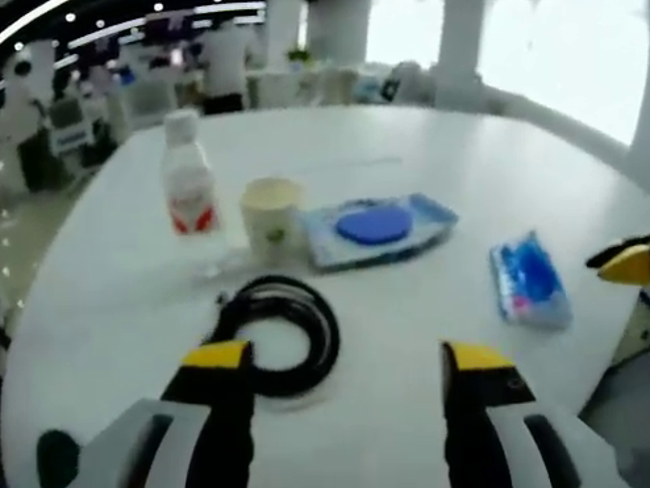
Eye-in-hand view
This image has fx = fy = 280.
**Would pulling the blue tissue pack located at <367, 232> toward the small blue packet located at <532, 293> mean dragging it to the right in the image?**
yes

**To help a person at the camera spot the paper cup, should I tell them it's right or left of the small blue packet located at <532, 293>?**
left

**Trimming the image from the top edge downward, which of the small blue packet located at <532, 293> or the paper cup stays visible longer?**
the small blue packet

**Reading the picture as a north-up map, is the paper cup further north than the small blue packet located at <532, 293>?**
yes

